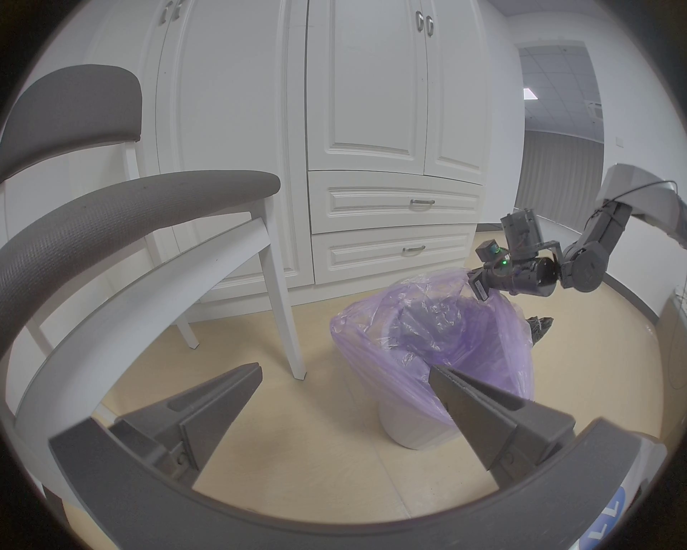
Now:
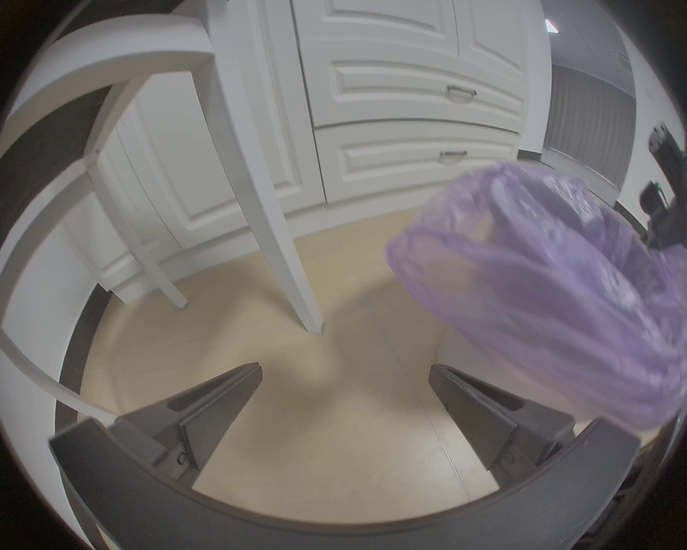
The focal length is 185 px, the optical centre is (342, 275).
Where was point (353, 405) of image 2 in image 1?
[321, 426]
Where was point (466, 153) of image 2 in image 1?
[424, 247]
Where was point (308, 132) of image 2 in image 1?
[308, 237]
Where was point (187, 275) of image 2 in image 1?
[197, 321]
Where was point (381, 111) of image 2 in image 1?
[359, 223]
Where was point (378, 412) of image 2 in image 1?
[336, 431]
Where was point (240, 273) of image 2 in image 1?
[245, 328]
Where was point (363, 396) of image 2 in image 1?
[328, 421]
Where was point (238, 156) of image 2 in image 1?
[276, 289]
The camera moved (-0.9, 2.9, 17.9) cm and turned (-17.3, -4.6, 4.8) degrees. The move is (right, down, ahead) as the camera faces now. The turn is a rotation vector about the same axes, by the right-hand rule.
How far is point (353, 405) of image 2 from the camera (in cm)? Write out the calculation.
In image 1: (321, 426)
Lens distortion: too large to triangulate
Depth by eye: about 22.6 cm
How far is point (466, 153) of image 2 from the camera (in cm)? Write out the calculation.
In image 1: (424, 247)
Lens distortion: too large to triangulate
Depth by eye: about 44.0 cm
